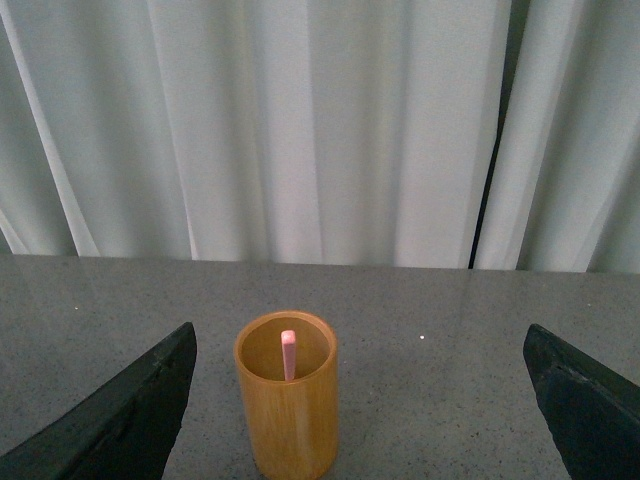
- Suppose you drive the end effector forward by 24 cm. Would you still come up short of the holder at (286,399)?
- No.
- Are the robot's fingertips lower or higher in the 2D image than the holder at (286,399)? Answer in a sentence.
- In the 2D image, the robot's fingertips appear higher than the holder at (286,399).
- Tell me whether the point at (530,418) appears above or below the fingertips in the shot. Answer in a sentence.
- The point at (530,418) appears below the fingertips in the shot.
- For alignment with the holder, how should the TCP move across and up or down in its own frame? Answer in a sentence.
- You'd go 3.2 cm to the left and 16.5 cm down.
